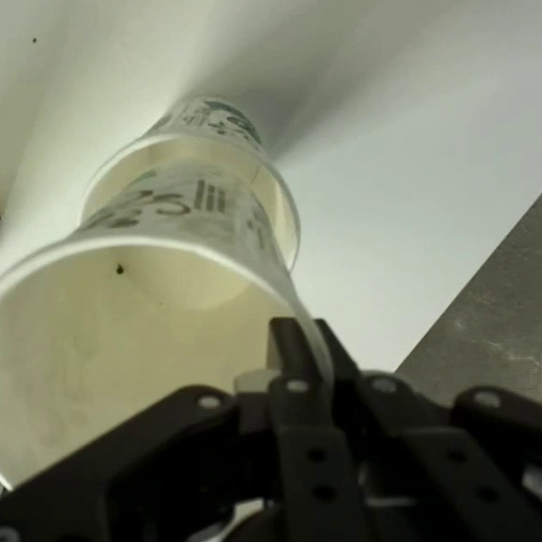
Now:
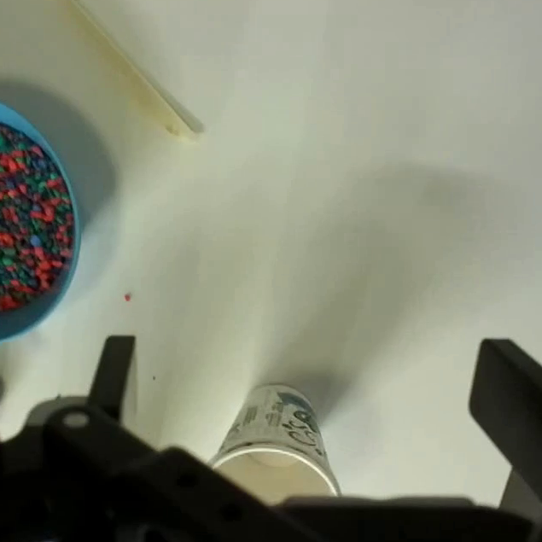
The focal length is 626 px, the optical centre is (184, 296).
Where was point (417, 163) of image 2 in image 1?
out of view
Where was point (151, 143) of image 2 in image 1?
out of view
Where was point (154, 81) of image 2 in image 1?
out of view
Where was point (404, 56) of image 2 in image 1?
out of view
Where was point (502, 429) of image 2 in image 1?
on the gripper
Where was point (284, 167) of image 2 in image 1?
out of view
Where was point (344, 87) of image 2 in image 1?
out of view
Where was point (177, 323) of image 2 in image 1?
out of view
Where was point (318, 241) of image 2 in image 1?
out of view
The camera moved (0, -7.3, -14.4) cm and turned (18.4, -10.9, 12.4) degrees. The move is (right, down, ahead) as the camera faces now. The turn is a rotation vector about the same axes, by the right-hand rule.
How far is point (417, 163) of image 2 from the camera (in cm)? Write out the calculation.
Same point in image 1: out of view, so can't triangulate
Depth ≈ 42.1 cm
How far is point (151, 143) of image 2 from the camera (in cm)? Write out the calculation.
Same point in image 1: out of view, so can't triangulate
Depth ≈ 45.3 cm
